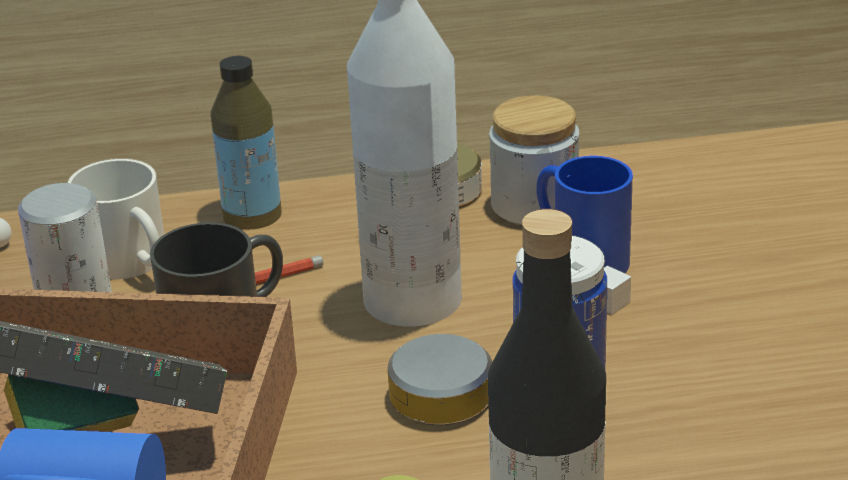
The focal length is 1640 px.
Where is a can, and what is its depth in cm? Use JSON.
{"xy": [64, 239], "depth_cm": 138.3}
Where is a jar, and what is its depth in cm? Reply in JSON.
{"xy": [528, 151], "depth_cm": 151.7}
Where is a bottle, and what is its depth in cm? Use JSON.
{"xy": [245, 149], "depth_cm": 153.4}
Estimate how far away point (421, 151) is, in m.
1.34
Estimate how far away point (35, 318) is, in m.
1.37
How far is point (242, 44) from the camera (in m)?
3.68
